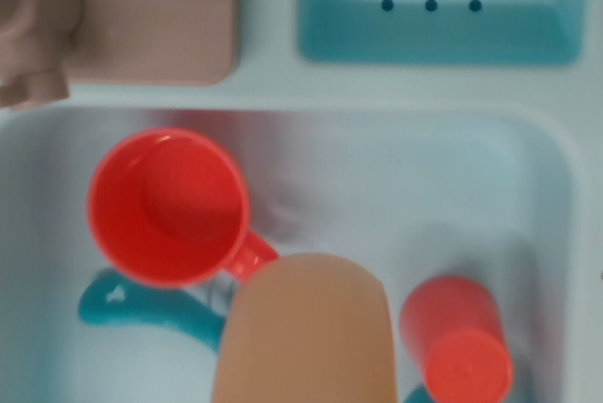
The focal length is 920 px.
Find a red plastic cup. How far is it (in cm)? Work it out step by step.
Pixel: (453, 334)
Edge pixels: (418, 366), (501, 324)
Apparent size = sqrt((501 - 418)^2 + (366 - 324)^2) = 93 px
Physical size: about 3.5 cm
Distance = focal length * physical size / apparent size = 920 * 3.5 / 93 = 34.6 cm
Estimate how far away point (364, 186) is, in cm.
36.7
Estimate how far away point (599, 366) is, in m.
0.31
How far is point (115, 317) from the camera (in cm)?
35.6
